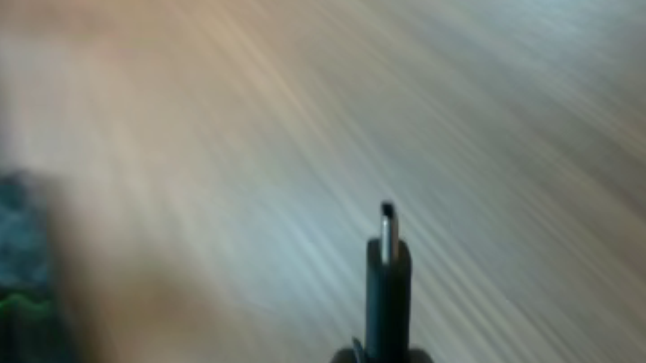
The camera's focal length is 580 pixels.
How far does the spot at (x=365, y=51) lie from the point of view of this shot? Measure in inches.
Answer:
The camera is 9.8 in from the spot at (x=365, y=51).
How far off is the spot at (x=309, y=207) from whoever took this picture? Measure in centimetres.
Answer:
26.1 cm or so.
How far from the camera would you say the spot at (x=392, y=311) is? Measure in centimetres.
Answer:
Somewhere near 8.7 cm.
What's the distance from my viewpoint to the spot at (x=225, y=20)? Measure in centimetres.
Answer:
About 33.6 cm from the camera.
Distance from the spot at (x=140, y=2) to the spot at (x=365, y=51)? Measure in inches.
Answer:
~9.4 in
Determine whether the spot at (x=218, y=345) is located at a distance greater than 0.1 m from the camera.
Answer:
yes
